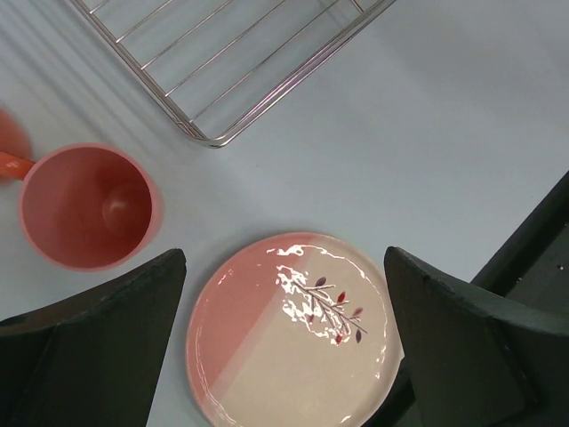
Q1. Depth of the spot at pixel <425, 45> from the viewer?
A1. 36.7 centimeters

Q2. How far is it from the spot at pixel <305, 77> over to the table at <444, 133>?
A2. 16.2 centimeters

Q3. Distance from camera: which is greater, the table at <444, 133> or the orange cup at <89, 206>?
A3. the table

